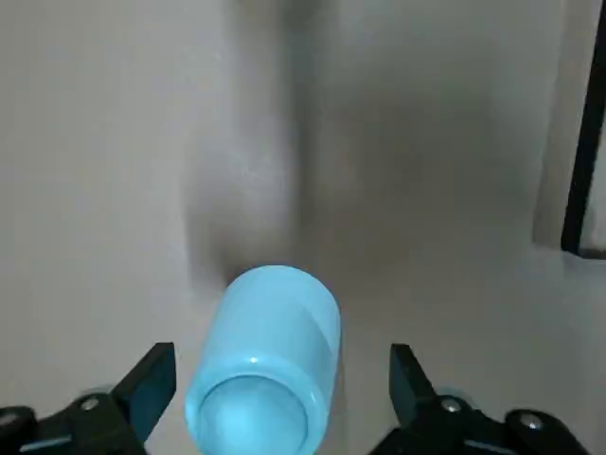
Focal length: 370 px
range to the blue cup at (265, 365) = 13.0 centimetres.
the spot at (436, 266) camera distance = 20.7 centimetres.
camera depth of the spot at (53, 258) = 21.4 centimetres.
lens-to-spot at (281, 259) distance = 20.9 centimetres.
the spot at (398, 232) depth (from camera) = 20.4 centimetres.
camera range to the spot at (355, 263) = 20.8 centimetres.
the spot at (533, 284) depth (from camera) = 20.7 centimetres.
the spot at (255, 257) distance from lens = 21.0 centimetres.
